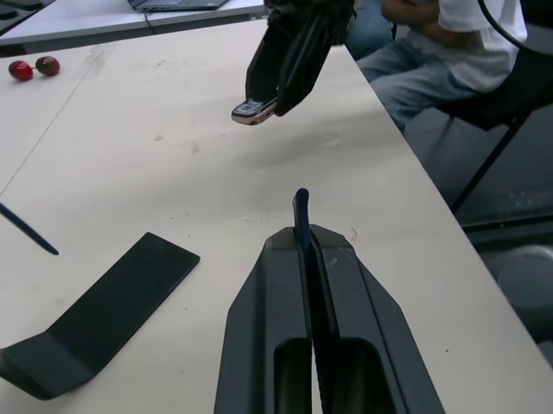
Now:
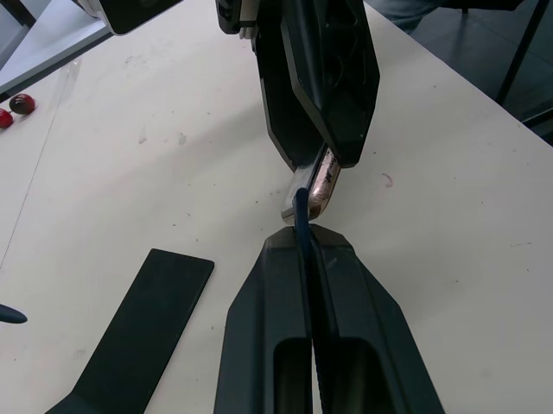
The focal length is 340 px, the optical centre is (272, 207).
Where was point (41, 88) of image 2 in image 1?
[70, 57]
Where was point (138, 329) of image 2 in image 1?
[120, 294]
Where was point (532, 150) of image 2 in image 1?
[459, 244]
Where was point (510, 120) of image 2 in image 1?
[451, 218]
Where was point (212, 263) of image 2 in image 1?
[198, 257]
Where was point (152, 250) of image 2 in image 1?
[147, 233]
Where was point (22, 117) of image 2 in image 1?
[43, 77]
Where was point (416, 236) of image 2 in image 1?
hidden
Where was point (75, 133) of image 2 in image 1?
[93, 109]
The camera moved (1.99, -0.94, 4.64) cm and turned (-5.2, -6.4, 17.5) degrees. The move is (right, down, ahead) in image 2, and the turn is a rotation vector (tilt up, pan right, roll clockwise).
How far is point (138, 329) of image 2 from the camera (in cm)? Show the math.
Same point in image 1: (120, 294)
Lens distortion: small
Without the rotation = (120, 294) rotated by (5.2, 6.4, -17.5) degrees = (192, 293)
Shift in x = 192 - 138 = 54 px
Pixels from centre = 192 - 272 = -80 px
Depth = (focal length · move right - pixels from centre · move ahead) / shift = (340 · 1.99 - (-80) · 4.64) / 54 = (676.6 - (-371.2)) / 54 = 1047.8 / 54 = 19.4 cm
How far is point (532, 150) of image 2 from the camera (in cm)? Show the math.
Same point in image 1: (459, 244)
Lens distortion: too large to triangulate
Depth by eye ≈ 16.6 cm
